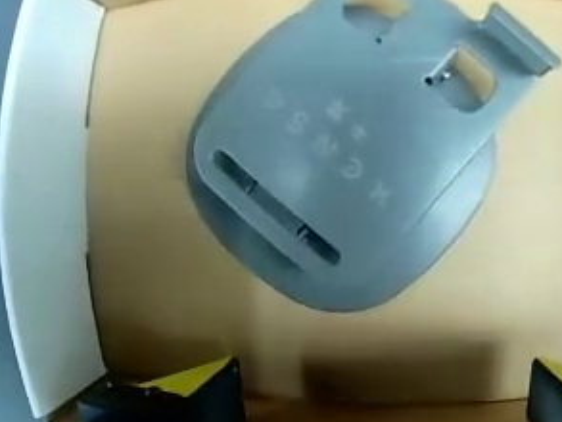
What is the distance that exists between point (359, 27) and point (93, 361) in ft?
0.543

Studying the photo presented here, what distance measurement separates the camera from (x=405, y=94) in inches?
4.06

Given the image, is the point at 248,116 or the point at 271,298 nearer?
the point at 248,116

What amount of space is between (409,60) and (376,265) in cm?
6.0

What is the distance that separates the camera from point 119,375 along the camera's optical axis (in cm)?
16.0

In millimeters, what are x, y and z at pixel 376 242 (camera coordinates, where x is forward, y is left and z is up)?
(111, -27, -9)

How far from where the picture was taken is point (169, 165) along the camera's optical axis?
0.481 ft

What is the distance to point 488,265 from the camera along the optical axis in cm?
11.9

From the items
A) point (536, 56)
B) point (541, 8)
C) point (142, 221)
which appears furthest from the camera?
point (142, 221)

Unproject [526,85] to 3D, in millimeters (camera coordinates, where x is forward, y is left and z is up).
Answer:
(92, -66, 36)

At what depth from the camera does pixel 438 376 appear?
0.410ft

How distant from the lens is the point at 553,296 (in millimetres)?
113

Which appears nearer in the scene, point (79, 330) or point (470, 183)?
point (470, 183)

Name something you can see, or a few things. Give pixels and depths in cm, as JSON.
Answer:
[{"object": "metal phone stand", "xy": [350, 164], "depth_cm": 10.9}]

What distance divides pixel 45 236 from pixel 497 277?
165mm

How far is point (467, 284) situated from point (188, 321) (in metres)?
0.102

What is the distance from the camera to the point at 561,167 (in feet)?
0.364

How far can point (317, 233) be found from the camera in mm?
117
